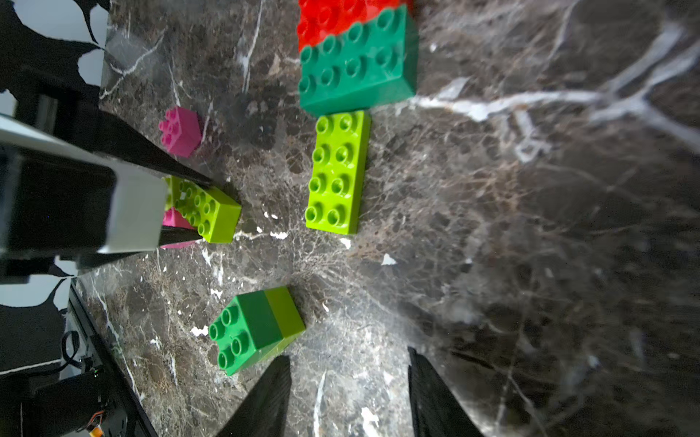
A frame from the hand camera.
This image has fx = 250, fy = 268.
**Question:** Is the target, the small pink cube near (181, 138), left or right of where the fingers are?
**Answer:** From what I can see, left.

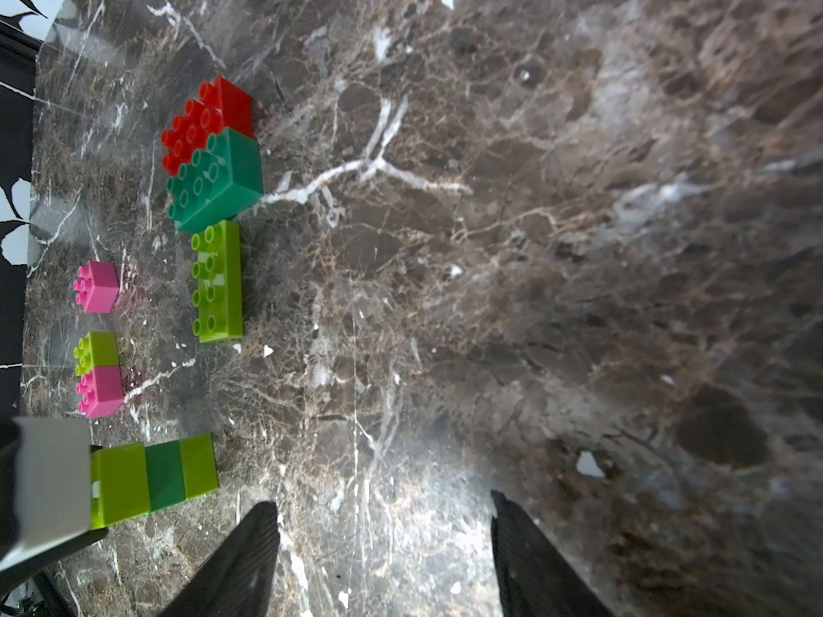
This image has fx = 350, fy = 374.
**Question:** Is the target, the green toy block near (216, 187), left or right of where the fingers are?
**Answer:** From what I can see, left.

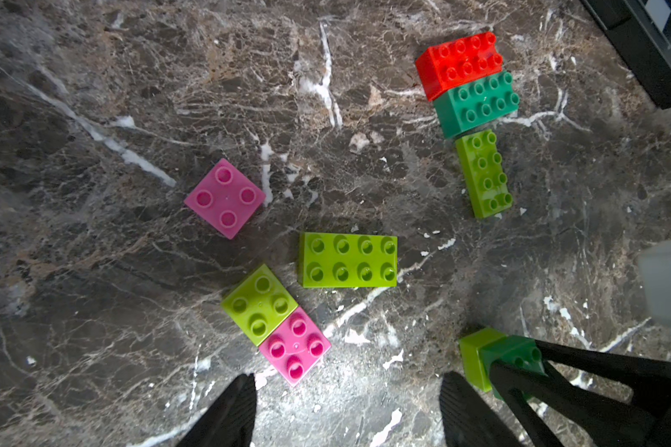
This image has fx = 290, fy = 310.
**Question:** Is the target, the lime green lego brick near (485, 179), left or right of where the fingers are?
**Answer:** From what I can see, right.

